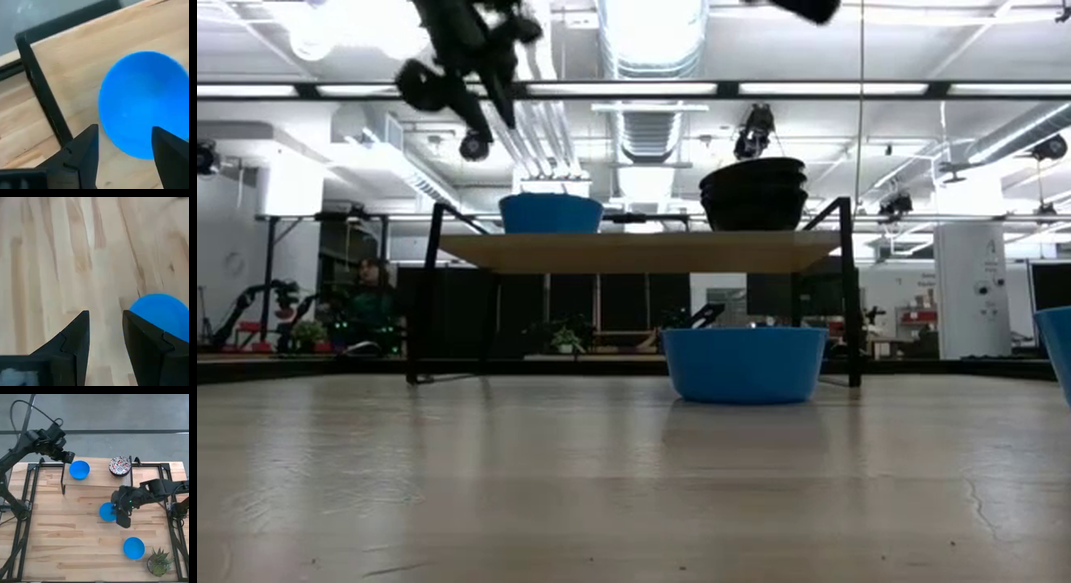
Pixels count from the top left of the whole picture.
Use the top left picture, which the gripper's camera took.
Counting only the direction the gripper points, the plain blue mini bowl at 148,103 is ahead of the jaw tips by 4.8 inches.
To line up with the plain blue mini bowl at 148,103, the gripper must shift right.
